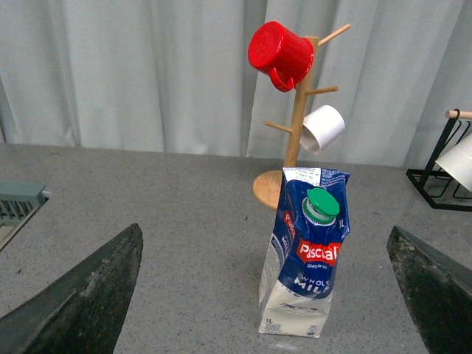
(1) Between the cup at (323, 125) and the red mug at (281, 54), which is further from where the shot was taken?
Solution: The cup, it's more distant.
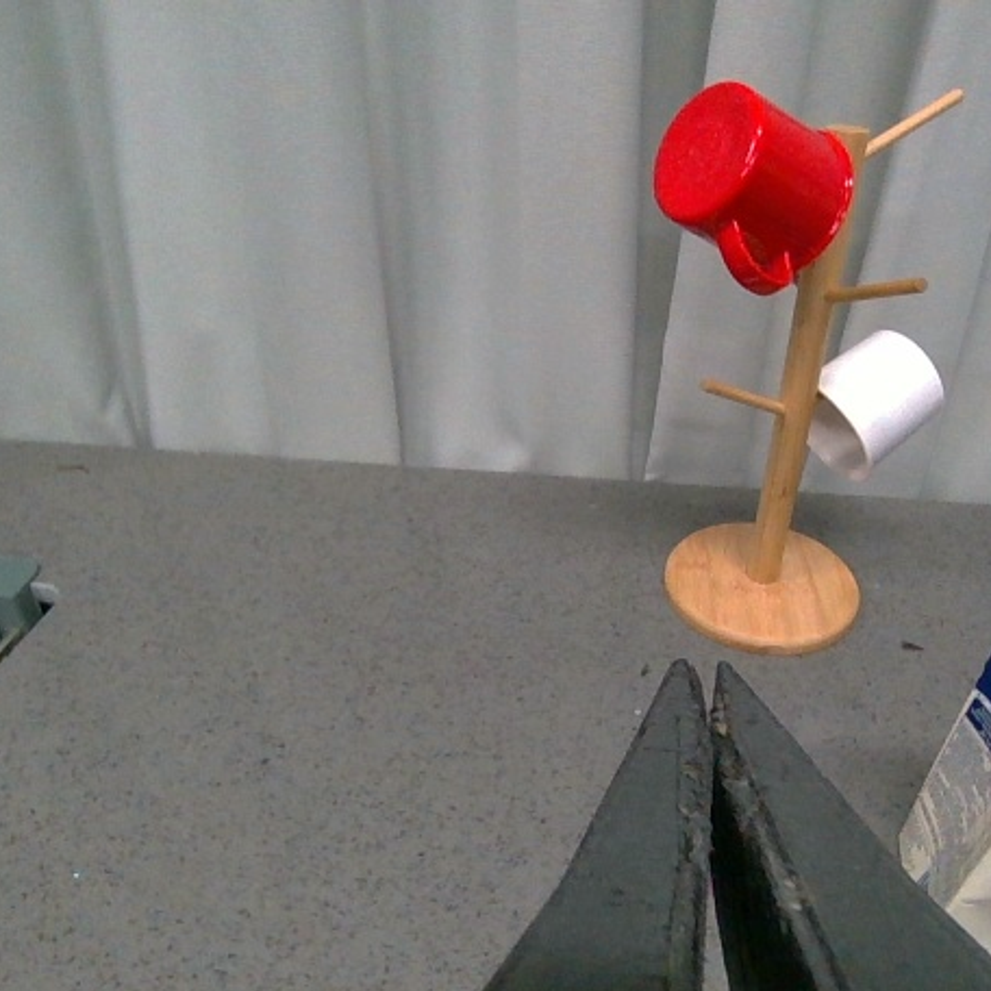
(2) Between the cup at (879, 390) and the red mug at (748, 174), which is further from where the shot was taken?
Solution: The cup, it's more distant.
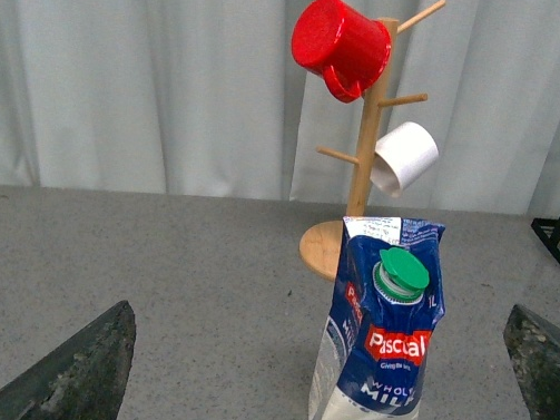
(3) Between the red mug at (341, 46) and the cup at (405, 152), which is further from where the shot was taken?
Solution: The cup, it's more distant.
